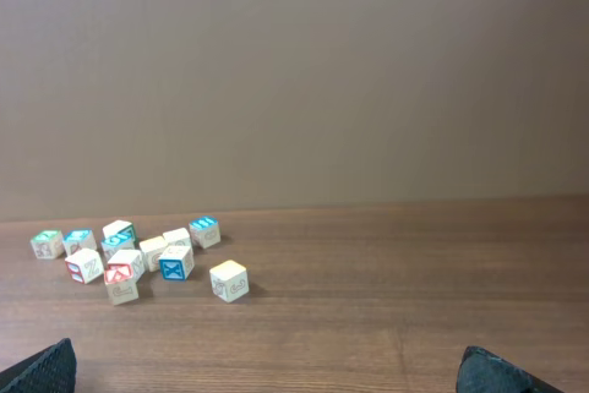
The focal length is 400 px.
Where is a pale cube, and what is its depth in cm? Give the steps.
Pixel: (176, 258)
Endpoints: (176, 245), (176, 279)
Span in pixels = 279 - 245 = 34 px
Actual span: about 4.0 cm
Distance = focal length * actual span / span in pixels = 400 * 4.0 / 34 = 47.1 cm
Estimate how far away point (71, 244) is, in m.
0.527
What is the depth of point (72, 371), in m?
0.095
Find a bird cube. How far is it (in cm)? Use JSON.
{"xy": [48, 240], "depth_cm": 53.9}
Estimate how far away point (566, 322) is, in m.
0.349
